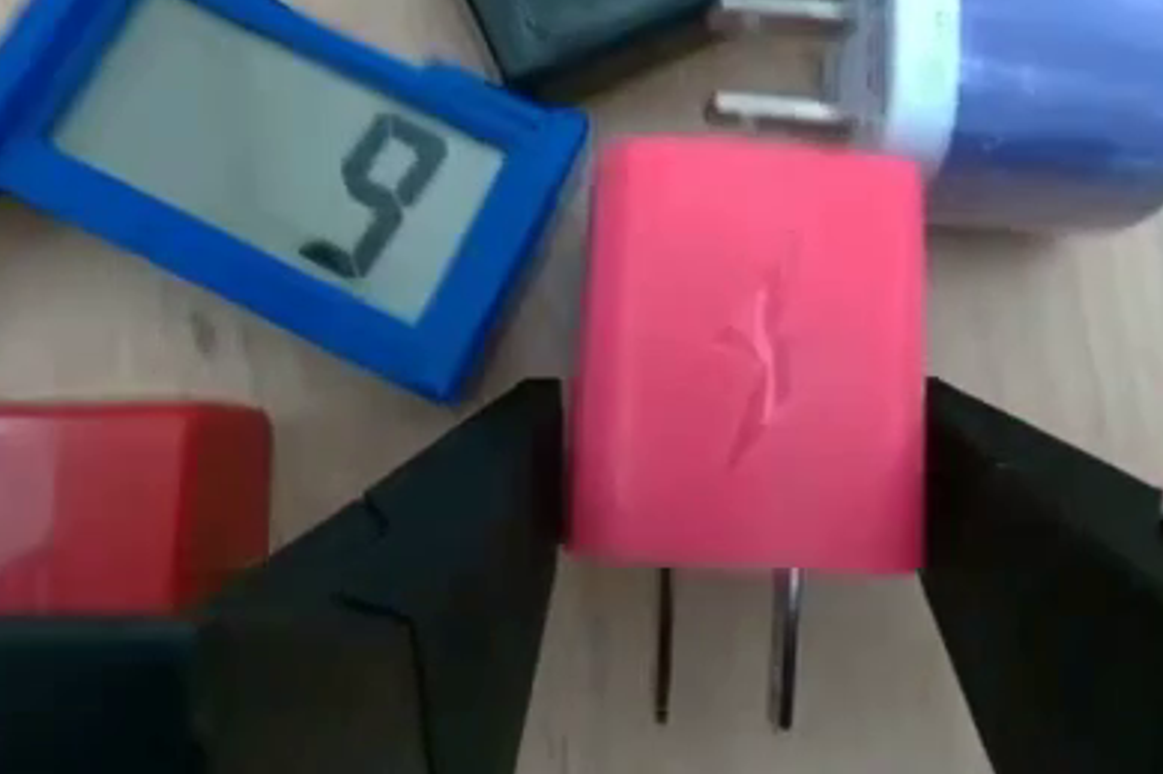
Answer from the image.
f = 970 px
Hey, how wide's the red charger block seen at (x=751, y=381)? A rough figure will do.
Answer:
3 cm
